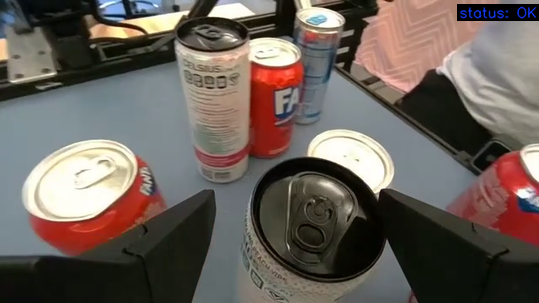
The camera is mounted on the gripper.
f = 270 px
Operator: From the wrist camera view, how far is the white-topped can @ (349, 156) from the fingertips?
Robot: Distance is 9.1 centimetres.
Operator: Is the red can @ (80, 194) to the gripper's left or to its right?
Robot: Left, I think.
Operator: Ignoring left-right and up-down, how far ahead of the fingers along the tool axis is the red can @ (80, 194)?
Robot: 2.9 centimetres or so.
